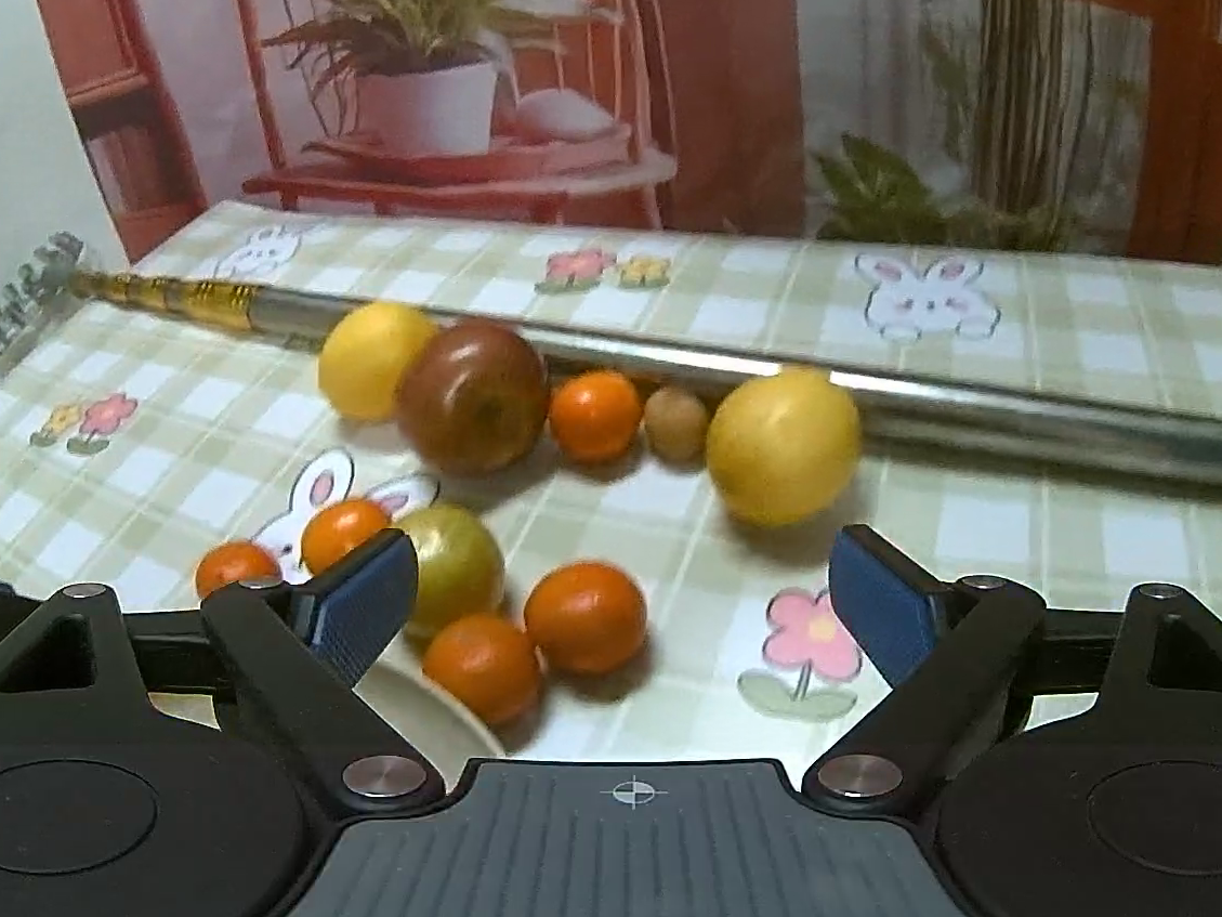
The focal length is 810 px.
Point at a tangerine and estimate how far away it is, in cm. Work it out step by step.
Pixel: (586, 616)
Endpoints: (523, 617), (646, 617)
Span in the image = 646 - 523 = 123 px
Real span ≈ 3.9 cm
Depth = focal length · real span / span in the image = 810 · 3.9 / 123 = 25.7 cm
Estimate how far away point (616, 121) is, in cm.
67.1
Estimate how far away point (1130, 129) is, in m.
0.529
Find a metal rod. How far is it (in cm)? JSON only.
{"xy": [1193, 455], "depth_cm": 26.0}
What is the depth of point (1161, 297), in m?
0.380
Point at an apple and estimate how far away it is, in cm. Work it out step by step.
Pixel: (472, 402)
Endpoints: (426, 462), (523, 341)
Span in the image = √((523 - 426)² + (462 - 341)²) = 155 px
Real span ≈ 6.3 cm
Depth = focal length · real span / span in the image = 810 · 6.3 / 155 = 32.9 cm
